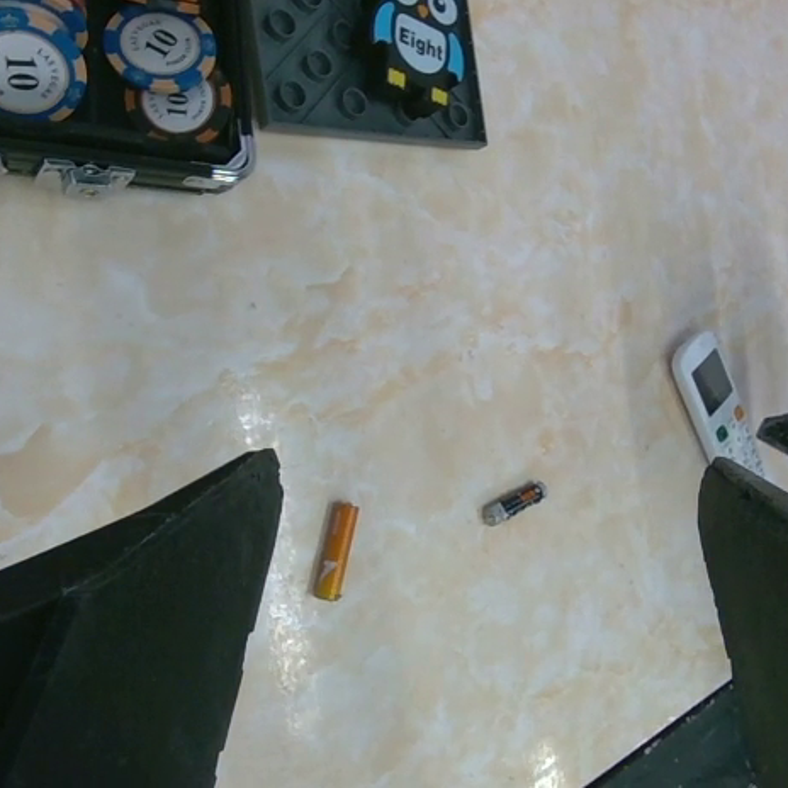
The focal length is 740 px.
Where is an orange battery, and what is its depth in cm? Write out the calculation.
Pixel: (342, 515)
Opposite edges: (325, 598), (346, 503)
Span in pixels = sqrt((346 - 325)**2 + (598 - 503)**2) = 97 px
Actual span ~ 4.2 cm
Depth = focal length * actual span / span in pixels = 740 * 4.2 / 97 = 32.0 cm
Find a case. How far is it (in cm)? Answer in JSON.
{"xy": [87, 155], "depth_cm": 24.6}
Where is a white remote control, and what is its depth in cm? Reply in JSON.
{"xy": [697, 364], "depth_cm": 51.2}
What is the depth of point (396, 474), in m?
0.363
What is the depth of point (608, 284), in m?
0.477
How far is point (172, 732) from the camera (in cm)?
10.1
